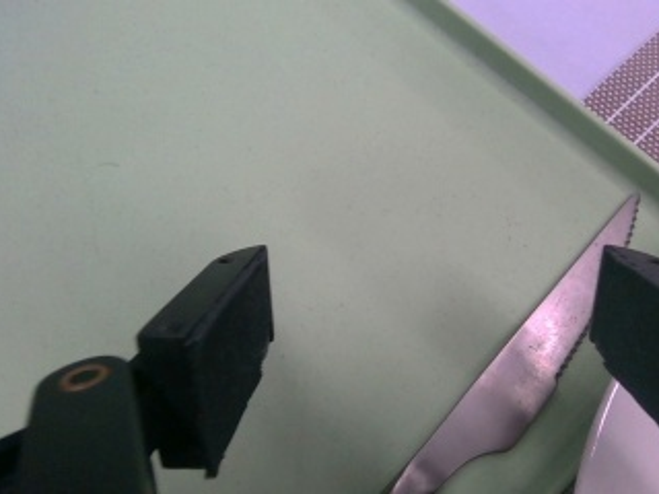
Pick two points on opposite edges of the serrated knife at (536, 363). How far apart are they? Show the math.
True size ≈ 1.9 cm
Opposite edges: (510, 342), (557, 381)
Apparent size = sqrt((557 - 510)^2 + (381 - 342)^2) = 61 px
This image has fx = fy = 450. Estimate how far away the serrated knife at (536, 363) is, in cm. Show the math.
Distance = focal length * true size / apparent size = 450 * 1.9 / 61 = 14.0 cm
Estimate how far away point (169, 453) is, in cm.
6.8
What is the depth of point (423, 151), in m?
0.170
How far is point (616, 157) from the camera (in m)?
0.158
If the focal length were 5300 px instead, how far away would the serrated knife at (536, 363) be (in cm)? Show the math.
Distance = focal length * true size / apparent size = 5300 * 1.9 / 61 = 165.1 cm
